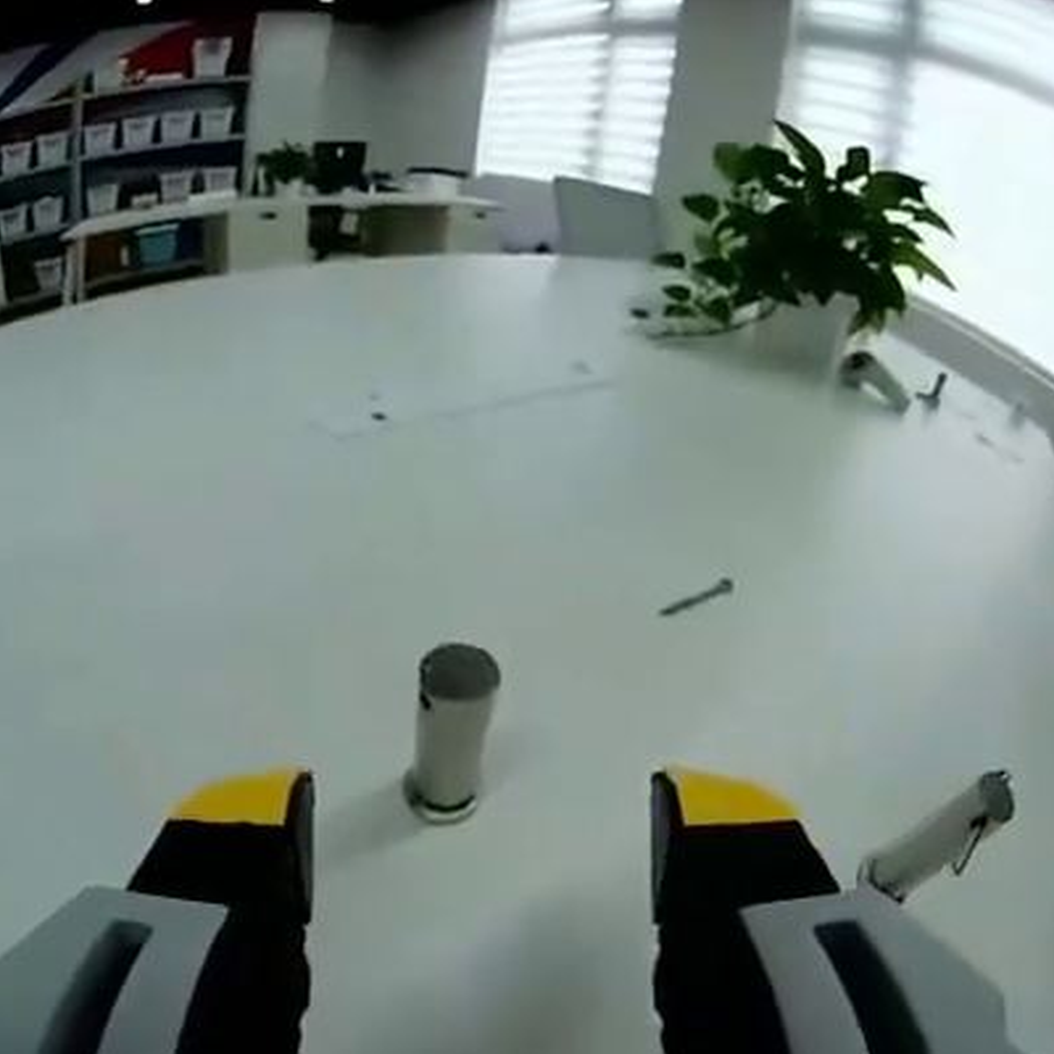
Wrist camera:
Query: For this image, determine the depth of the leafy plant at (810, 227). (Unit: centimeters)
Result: 58
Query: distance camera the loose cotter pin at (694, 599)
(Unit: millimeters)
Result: 259
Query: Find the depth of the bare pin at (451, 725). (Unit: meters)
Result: 0.13
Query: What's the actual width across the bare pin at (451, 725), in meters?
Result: 0.02
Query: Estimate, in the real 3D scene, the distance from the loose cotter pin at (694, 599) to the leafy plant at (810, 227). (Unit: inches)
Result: 26
